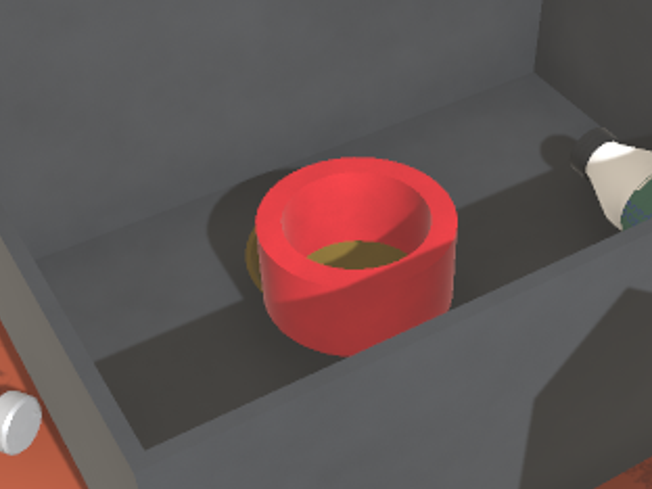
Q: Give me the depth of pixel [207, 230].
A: 64.9 centimeters
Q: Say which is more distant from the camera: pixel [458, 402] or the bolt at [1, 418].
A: the bolt at [1, 418]
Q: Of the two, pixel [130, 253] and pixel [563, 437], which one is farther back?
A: pixel [130, 253]
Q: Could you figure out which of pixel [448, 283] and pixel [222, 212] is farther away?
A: pixel [222, 212]
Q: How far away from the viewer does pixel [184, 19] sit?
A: 59.2 centimeters
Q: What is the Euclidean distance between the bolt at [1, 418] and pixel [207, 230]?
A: 18.1 centimeters
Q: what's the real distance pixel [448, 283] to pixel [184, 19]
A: 20.1 centimeters
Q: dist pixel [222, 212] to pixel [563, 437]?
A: 28.3 centimeters
